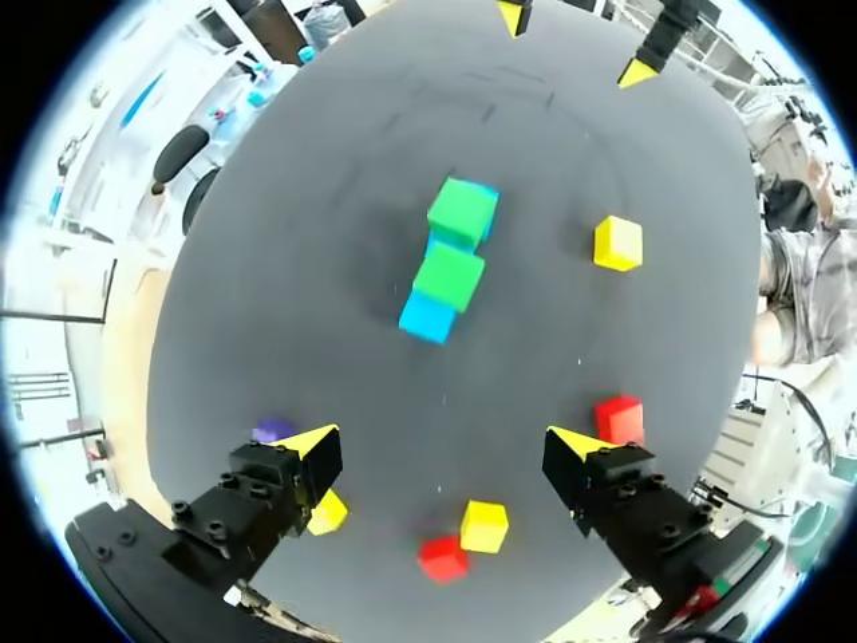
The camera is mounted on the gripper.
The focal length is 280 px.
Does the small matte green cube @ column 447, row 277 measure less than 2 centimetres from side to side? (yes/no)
No.
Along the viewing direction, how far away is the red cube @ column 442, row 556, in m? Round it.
0.17 metres.
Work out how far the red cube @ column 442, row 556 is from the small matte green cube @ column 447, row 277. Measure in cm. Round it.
21 centimetres.
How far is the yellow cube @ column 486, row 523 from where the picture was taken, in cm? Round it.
17 centimetres.
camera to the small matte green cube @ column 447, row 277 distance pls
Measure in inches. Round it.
6 inches.
